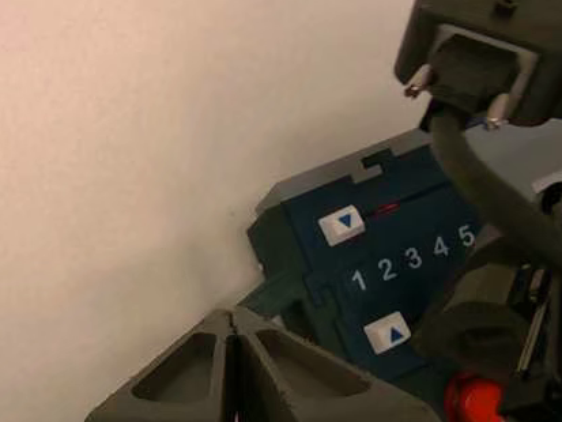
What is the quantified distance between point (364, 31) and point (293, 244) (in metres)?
0.192

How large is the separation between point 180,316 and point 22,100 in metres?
0.175

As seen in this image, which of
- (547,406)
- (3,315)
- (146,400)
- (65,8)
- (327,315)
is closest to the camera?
(146,400)

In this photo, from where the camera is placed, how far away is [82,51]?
1.252 feet

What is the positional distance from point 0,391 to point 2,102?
0.185m

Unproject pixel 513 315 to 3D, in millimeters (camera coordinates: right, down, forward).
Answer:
(82, 38, 224)

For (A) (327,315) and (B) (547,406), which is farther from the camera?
(A) (327,315)

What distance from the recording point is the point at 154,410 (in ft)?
0.274

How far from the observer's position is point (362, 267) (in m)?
0.300

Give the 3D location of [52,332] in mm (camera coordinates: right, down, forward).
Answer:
(-143, 76, 350)

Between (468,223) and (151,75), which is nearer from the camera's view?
(468,223)

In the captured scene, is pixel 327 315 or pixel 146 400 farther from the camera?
pixel 327 315

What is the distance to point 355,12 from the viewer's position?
0.421 m

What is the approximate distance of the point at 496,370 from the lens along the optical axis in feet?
0.833

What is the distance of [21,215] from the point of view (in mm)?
357

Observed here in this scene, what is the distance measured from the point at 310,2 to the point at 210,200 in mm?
156

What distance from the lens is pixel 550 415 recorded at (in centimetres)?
17.7

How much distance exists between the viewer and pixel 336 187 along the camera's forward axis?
0.305 metres

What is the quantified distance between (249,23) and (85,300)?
0.705ft

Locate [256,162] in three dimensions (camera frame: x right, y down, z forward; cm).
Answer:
(-1.7, -3.2, 39.1)

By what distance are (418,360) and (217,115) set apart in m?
0.198

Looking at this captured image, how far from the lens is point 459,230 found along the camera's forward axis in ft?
1.027

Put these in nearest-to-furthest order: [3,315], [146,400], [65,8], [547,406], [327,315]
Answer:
[146,400], [547,406], [327,315], [3,315], [65,8]
